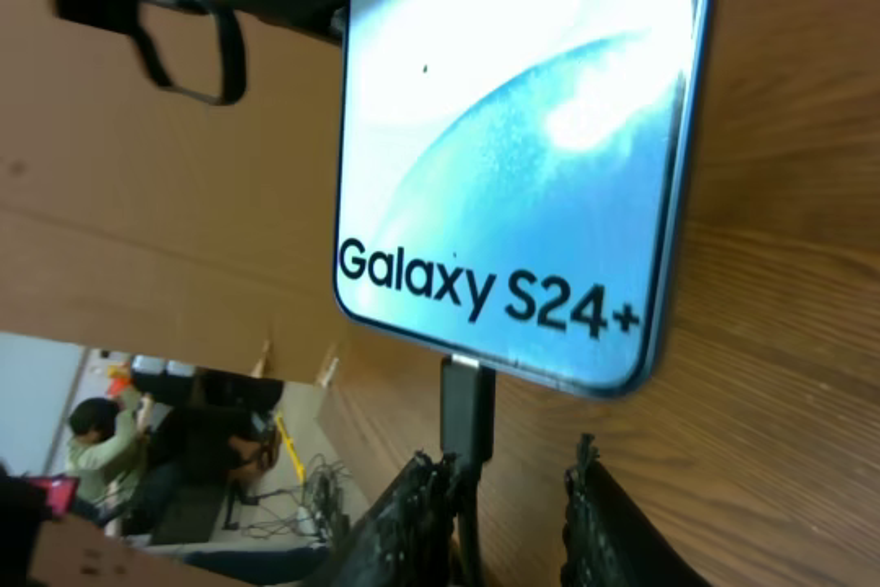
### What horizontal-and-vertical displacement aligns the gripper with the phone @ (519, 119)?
0.0 cm right / 6.0 cm up

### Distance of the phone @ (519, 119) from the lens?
approx. 8.8 cm

